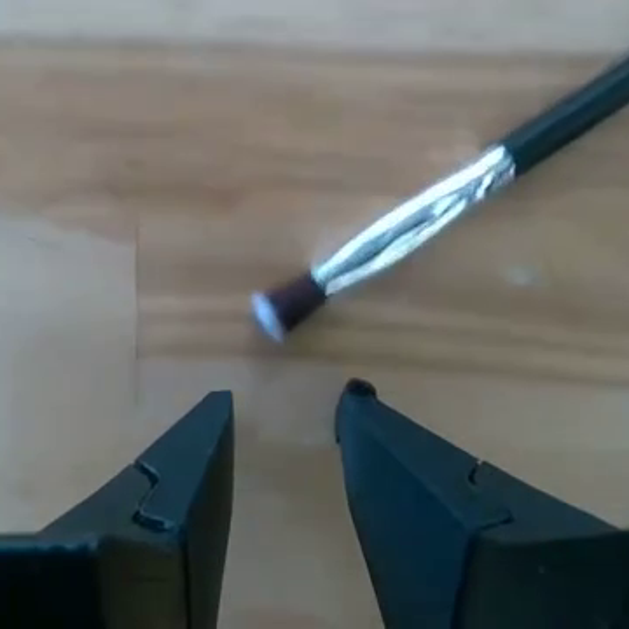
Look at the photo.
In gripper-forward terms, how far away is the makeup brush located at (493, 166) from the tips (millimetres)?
13 millimetres
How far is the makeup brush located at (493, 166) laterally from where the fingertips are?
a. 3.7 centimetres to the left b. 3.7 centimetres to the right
b. 3.7 centimetres to the right
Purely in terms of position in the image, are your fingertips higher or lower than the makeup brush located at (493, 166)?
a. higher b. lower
b. lower
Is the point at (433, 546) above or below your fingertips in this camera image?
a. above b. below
b. below
